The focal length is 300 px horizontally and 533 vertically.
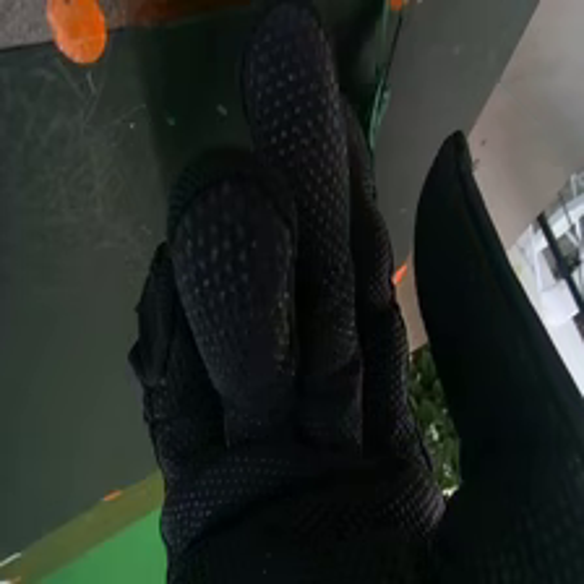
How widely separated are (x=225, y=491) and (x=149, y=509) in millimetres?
409

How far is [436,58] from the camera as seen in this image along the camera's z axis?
0.485 feet

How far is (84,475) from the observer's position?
0.850 ft

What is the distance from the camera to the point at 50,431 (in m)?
0.200

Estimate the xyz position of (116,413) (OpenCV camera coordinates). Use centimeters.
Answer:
(-13.6, 5.3, 22.2)

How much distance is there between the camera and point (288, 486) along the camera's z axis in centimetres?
6.9

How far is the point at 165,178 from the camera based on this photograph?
0.125 meters

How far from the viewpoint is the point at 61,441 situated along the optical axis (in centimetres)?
21.2

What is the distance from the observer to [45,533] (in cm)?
29.2

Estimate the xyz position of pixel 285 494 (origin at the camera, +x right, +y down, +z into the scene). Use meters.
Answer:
(-0.002, 0.027, 0.069)

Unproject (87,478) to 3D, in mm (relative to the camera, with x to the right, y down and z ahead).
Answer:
(-189, 97, 266)

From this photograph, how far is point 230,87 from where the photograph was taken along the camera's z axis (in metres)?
0.114

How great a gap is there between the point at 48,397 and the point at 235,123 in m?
0.157

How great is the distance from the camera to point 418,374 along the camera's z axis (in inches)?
102.74
